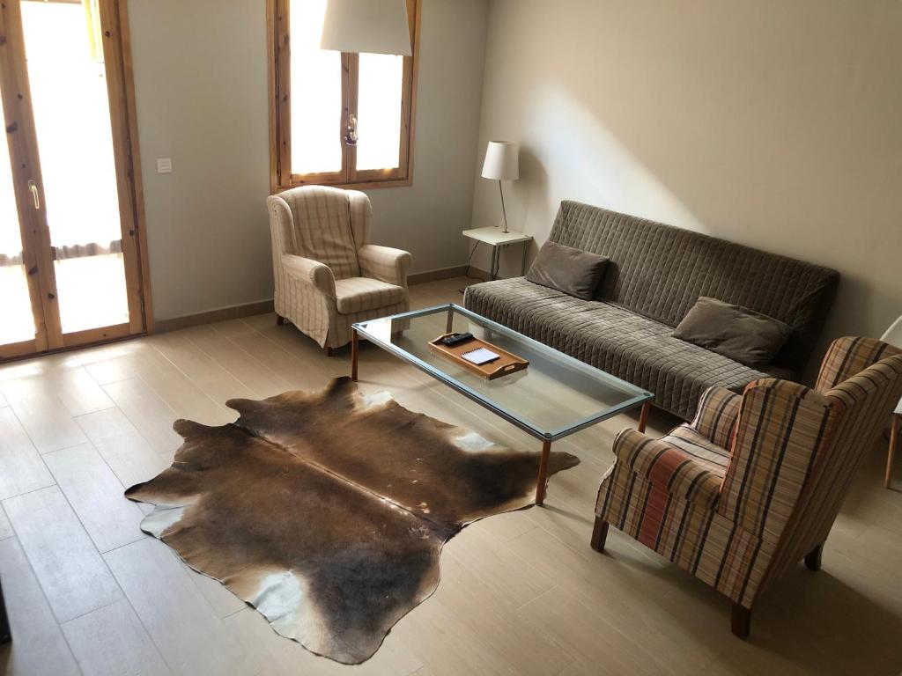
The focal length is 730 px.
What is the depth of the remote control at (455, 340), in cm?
400.2
